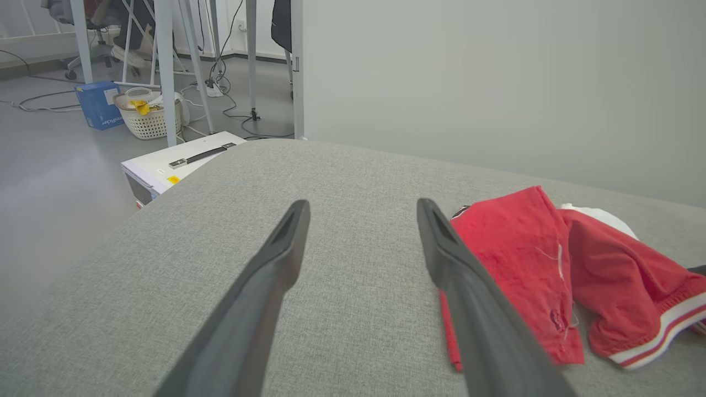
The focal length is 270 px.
[INFO] the spot at pixel column 212, row 100 z distance from camera: 154 cm.
[INFO] the wall at column 496, row 83 z distance from camera: 55 cm.
[INFO] the spot at pixel column 305, row 374 z distance from camera: 17 cm.
[INFO] the spot at pixel column 273, row 193 z distance from camera: 32 cm.
[INFO] the spot at pixel column 213, row 21 z distance from camera: 185 cm.
[INFO] the spot at pixel column 644, row 237 z distance from camera: 30 cm.
[INFO] estimated depth of the spot at pixel column 416, row 242: 27 cm.
[INFO] estimated depth of the spot at pixel column 559, row 25: 47 cm.
